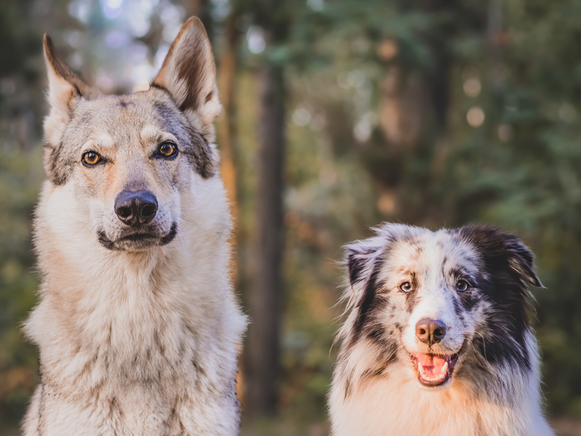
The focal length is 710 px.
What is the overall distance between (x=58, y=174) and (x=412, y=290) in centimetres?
188

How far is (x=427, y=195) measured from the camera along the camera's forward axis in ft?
31.4

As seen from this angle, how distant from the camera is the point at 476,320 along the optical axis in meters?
3.49

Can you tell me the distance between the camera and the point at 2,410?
46.6 ft

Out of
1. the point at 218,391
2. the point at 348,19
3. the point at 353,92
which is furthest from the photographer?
the point at 353,92

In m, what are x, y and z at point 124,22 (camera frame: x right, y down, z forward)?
(-4.31, -5.08, 18.36)

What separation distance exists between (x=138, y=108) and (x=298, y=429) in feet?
21.7

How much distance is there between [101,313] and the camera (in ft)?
11.2

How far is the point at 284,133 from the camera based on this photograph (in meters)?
12.8

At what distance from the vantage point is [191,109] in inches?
155

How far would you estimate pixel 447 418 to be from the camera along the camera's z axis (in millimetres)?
3595

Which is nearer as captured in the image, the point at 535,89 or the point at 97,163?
the point at 97,163

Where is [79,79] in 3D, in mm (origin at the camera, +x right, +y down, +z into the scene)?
(-1153, -756, 3871)

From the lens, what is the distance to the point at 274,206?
41.1 ft

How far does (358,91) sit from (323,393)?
11468 millimetres

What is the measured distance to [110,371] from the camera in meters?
3.30

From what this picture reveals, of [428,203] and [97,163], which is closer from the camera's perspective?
[97,163]

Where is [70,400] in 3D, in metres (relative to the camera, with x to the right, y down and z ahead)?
(-1.01, 0.84, 3.26)

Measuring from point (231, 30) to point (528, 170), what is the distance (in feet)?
15.2

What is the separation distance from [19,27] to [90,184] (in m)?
8.13

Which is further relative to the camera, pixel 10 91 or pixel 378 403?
pixel 10 91

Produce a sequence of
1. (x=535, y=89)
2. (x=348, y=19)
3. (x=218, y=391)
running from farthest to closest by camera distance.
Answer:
(x=535, y=89) → (x=348, y=19) → (x=218, y=391)

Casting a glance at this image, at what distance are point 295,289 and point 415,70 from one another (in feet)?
33.0
